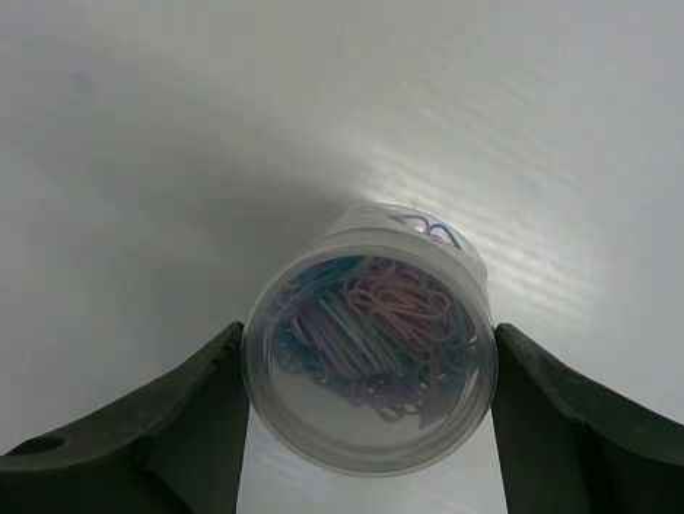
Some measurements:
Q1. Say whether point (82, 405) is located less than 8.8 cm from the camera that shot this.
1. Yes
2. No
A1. 2

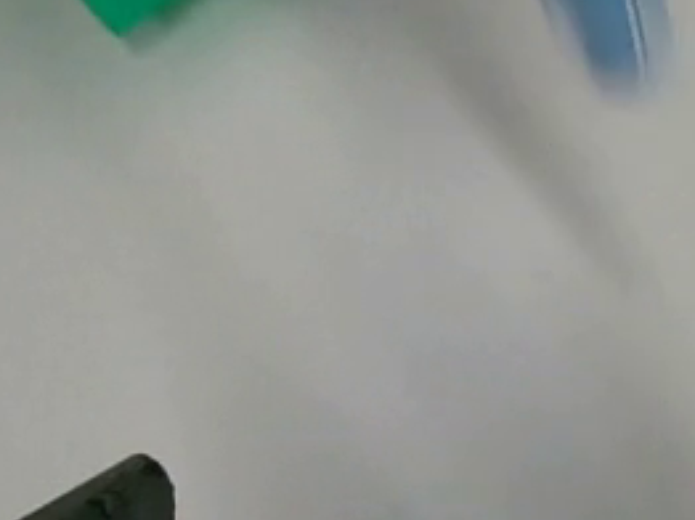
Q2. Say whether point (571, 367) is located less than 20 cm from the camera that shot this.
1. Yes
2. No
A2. 2

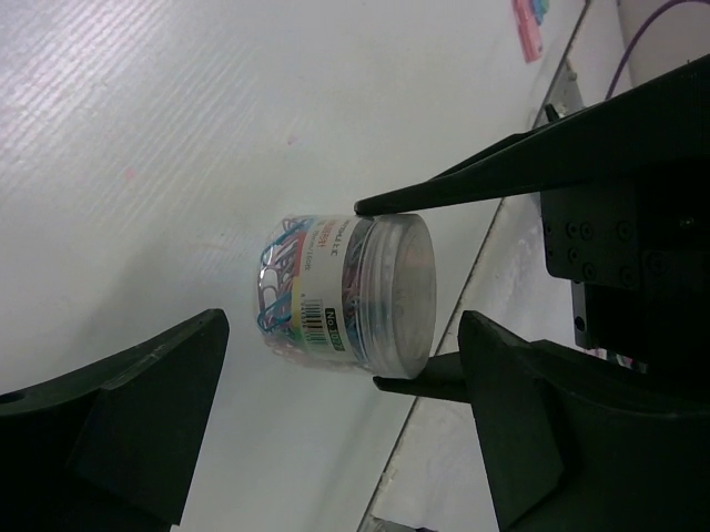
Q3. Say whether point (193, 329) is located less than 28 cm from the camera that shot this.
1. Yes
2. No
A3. 1

